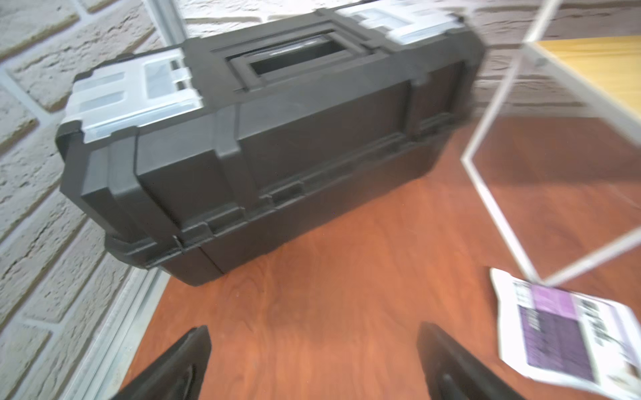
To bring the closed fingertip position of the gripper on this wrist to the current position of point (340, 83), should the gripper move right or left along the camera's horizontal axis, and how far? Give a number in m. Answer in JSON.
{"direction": "right", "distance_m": 0.021}

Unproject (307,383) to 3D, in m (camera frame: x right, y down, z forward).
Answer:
(-0.008, 0.162, 0.219)

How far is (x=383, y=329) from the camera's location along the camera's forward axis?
0.241 m

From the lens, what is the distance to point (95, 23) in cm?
25.0

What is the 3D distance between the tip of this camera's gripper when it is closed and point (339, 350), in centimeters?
16.6

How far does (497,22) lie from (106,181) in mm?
535

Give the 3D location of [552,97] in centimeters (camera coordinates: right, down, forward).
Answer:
(44.1, -19.0, 41.9)

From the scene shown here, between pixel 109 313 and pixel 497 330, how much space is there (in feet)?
1.442

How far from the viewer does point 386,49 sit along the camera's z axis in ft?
0.720

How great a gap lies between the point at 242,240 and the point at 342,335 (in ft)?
0.474

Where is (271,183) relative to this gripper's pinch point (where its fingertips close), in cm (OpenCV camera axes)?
(-4.2, -6.9, 11.6)

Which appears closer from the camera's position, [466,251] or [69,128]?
[69,128]

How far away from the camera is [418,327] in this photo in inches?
9.46

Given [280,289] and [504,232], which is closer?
[280,289]

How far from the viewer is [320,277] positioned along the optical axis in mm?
277

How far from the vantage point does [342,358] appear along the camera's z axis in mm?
228

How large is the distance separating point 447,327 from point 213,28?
0.555 meters

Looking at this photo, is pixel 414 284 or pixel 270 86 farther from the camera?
pixel 414 284

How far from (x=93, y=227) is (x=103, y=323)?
0.108 m

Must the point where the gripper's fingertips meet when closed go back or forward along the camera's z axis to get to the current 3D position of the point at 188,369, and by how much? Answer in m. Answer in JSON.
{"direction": "back", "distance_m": 0.018}

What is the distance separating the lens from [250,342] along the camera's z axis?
9.58 inches

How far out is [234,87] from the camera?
0.636ft

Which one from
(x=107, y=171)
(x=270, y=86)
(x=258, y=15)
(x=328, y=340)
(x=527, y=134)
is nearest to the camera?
(x=107, y=171)

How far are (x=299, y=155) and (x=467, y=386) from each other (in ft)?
0.594

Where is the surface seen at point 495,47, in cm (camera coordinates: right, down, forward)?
(30.2, -24.8, 37.7)

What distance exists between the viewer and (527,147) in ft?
1.281

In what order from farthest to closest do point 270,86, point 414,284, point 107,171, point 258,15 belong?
point 258,15
point 414,284
point 270,86
point 107,171
